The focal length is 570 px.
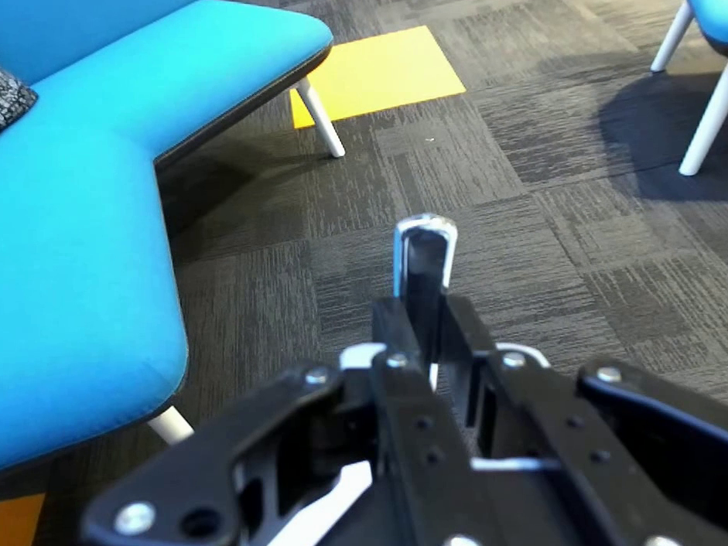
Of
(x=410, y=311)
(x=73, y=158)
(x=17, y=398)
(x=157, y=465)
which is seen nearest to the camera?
(x=157, y=465)

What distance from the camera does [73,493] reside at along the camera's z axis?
3.751ft

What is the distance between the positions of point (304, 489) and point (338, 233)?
152.1 cm

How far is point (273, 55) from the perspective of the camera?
4.801 feet

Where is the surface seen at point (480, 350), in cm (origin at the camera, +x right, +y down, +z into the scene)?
(2.7, 1.8, 13.7)

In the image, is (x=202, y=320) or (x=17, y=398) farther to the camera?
(x=202, y=320)

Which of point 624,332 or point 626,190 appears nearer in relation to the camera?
point 624,332

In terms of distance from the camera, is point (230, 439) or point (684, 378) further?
point (684, 378)

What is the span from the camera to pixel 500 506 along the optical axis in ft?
0.29

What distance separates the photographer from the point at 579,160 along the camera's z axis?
5.591ft

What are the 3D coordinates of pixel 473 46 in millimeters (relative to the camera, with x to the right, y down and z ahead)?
(429, -899, 2301)

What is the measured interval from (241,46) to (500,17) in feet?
4.68

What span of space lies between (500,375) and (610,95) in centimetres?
202.9

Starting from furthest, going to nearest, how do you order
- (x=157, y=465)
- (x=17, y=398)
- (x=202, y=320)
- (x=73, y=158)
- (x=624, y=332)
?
1. (x=202, y=320)
2. (x=624, y=332)
3. (x=73, y=158)
4. (x=17, y=398)
5. (x=157, y=465)

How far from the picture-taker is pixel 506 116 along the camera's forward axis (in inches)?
75.68

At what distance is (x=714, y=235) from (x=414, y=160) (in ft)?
2.71

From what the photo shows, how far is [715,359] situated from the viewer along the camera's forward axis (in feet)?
3.94

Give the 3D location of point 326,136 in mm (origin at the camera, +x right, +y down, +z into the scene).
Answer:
(-123, -447, 1852)

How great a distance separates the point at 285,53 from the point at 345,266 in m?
0.58

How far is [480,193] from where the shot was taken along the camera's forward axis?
1665 millimetres

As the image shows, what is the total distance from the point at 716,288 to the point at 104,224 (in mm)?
1284

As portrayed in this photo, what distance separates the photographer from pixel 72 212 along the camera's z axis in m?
1.00

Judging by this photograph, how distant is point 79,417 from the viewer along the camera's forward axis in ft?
2.48
